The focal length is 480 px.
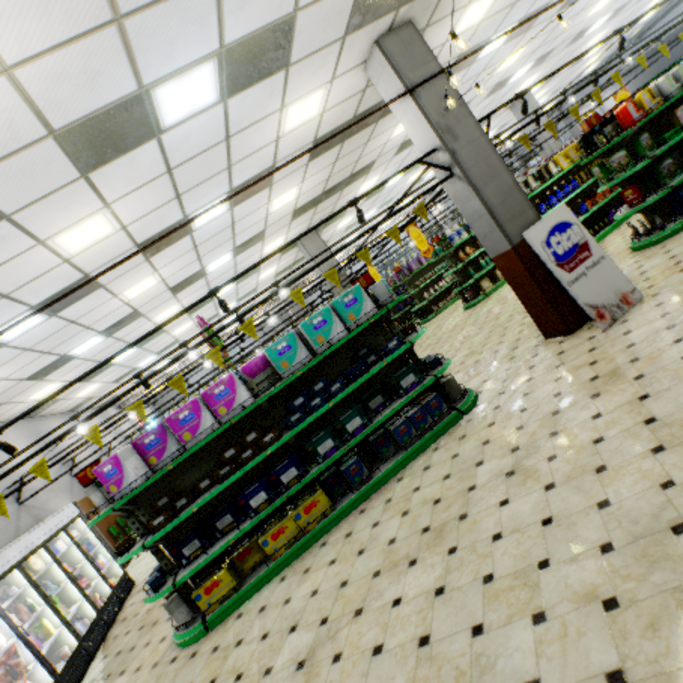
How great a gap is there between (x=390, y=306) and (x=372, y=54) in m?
3.61

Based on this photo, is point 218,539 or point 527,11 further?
point 527,11

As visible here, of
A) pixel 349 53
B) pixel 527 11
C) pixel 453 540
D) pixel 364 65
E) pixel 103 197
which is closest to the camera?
pixel 453 540

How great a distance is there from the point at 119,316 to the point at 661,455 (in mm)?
10516

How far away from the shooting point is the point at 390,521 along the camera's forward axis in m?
5.35

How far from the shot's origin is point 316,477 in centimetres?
684

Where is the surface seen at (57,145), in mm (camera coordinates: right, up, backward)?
(-2627, 1824, -4673)

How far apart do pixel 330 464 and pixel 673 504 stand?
13.4 feet

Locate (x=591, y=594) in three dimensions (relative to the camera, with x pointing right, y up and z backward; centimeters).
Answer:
(148, -149, -273)

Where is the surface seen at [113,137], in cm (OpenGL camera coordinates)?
(-231, 207, -508)

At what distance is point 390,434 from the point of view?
6863mm

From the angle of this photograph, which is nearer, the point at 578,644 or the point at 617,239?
the point at 578,644

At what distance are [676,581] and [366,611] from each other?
2.50 meters

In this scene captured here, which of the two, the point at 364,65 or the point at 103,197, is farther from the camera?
the point at 364,65

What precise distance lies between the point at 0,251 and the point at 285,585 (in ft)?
16.5

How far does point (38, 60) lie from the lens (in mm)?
3717

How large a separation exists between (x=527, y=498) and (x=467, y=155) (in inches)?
192

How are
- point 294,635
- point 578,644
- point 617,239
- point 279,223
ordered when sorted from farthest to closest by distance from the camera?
1. point 279,223
2. point 617,239
3. point 294,635
4. point 578,644

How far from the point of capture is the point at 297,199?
37.4 ft

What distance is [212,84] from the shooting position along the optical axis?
209 inches

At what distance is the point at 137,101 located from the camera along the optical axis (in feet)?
15.8

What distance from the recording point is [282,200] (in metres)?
10.8

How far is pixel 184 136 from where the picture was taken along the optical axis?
5.89 m
